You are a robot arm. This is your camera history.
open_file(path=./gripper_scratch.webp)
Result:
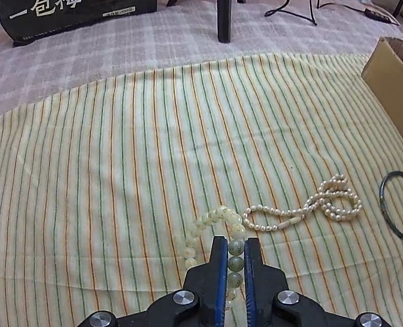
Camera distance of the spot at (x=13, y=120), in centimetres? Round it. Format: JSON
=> {"estimate_cm": 21}
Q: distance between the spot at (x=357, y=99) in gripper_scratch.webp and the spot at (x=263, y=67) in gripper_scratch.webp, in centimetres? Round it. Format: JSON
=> {"estimate_cm": 11}
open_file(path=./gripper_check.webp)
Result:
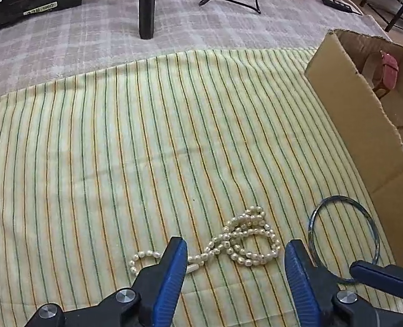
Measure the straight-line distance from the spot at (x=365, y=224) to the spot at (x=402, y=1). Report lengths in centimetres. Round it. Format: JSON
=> {"estimate_cm": 183}
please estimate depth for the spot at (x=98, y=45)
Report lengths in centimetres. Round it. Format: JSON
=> {"estimate_cm": 24}
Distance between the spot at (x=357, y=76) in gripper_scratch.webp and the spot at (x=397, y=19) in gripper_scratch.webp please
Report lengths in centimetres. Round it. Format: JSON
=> {"estimate_cm": 184}
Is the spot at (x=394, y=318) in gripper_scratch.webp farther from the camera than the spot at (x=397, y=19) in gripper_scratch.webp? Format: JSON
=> {"estimate": false}
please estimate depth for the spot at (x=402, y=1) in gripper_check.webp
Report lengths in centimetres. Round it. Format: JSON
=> {"estimate_cm": 112}
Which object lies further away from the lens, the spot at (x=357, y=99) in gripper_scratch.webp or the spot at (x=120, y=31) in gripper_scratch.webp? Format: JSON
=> {"estimate": "spot at (x=120, y=31) in gripper_scratch.webp"}
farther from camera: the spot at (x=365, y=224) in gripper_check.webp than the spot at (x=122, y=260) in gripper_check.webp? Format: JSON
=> {"estimate": true}
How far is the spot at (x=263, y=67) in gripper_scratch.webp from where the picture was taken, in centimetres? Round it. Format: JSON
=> {"estimate_cm": 27}
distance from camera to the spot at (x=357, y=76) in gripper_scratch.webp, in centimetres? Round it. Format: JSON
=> {"estimate_cm": 28}
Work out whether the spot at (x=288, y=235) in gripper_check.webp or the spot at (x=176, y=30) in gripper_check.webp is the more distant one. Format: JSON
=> {"estimate": "spot at (x=176, y=30) in gripper_check.webp"}
